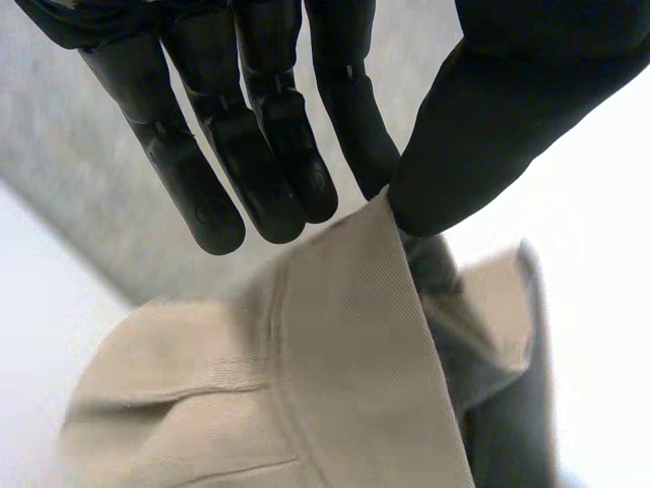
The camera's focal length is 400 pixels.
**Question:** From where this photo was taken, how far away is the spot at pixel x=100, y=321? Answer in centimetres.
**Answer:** 45.5 cm, roughly.

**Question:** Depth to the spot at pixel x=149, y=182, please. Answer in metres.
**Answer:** 0.499 m or so.

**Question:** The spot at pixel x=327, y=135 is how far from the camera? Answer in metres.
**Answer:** 0.524 m, roughly.

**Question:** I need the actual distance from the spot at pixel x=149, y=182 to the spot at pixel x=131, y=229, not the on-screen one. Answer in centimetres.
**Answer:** approx 6.4 cm

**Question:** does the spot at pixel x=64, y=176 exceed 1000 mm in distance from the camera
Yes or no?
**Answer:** no

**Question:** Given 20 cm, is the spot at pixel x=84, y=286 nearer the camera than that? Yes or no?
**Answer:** no

